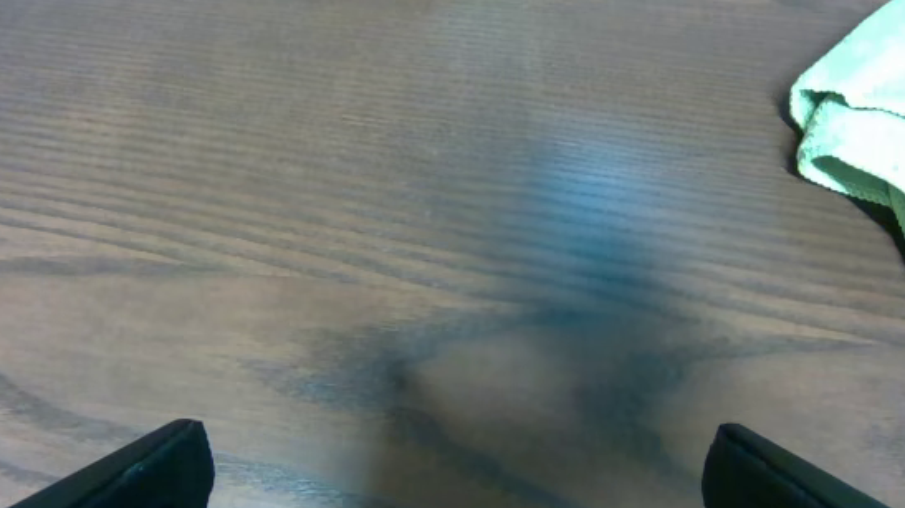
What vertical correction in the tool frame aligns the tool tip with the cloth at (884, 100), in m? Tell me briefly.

Just 0.034 metres up.

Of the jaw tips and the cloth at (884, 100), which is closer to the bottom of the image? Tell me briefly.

The jaw tips are closer to the bottom edge than the cloth at (884, 100).

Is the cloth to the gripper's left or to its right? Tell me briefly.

Confirmed: right.

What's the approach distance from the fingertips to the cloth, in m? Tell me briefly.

The cloth: 0.157 metres.

